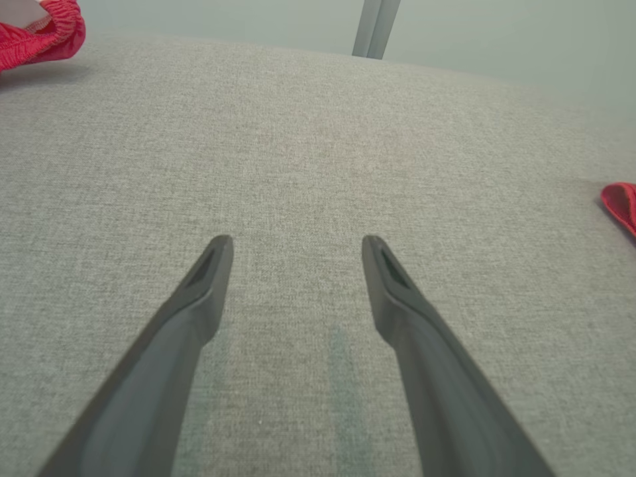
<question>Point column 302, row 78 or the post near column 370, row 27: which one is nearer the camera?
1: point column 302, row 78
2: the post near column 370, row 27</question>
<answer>1: point column 302, row 78</answer>
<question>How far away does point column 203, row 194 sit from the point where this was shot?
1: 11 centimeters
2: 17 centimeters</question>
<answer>2: 17 centimeters</answer>
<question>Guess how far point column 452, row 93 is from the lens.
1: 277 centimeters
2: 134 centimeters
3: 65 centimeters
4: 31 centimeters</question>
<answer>4: 31 centimeters</answer>
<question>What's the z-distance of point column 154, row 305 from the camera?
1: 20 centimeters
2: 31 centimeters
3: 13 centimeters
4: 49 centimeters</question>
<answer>3: 13 centimeters</answer>
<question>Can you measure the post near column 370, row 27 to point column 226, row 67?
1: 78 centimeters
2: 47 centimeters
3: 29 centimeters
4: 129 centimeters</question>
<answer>2: 47 centimeters</answer>
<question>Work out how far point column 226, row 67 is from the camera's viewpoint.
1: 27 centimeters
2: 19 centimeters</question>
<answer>1: 27 centimeters</answer>
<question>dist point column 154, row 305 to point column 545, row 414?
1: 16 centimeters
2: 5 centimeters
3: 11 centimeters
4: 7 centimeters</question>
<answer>1: 16 centimeters</answer>
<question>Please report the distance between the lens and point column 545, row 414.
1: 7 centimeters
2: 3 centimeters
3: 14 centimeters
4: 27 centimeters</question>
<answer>3: 14 centimeters</answer>
